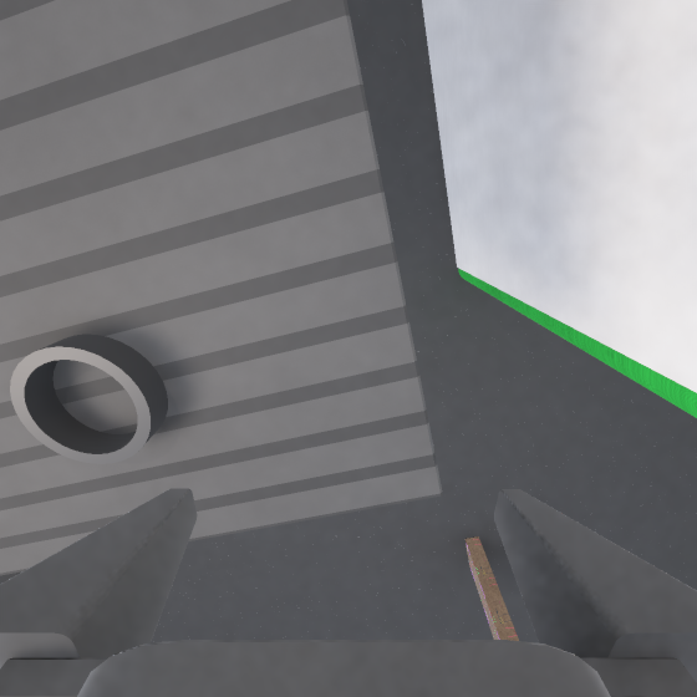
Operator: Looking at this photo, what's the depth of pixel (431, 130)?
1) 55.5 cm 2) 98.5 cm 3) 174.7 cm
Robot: 2) 98.5 cm
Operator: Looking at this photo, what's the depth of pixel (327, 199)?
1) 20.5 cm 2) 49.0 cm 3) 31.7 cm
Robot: 1) 20.5 cm
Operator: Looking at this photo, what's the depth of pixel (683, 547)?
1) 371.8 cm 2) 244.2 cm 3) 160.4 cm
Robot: 3) 160.4 cm
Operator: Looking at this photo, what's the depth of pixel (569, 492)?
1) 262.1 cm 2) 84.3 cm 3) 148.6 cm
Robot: 3) 148.6 cm
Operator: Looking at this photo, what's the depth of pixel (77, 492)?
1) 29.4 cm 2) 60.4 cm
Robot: 1) 29.4 cm
